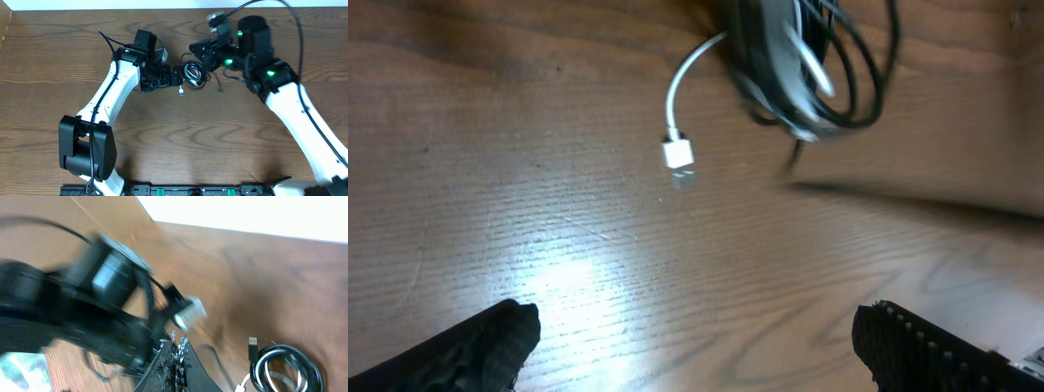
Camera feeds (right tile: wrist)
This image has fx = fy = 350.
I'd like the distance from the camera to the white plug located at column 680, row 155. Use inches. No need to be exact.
Roughly 8 in from the viewpoint.
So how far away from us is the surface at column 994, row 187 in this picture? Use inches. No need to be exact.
15 in from the camera.
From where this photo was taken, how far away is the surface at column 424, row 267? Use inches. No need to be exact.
Looks like 7 in.
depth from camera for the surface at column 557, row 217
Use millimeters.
Maybe 186 mm.
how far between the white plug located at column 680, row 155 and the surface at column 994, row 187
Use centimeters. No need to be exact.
It's about 37 cm.
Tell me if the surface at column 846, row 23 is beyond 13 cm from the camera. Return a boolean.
True
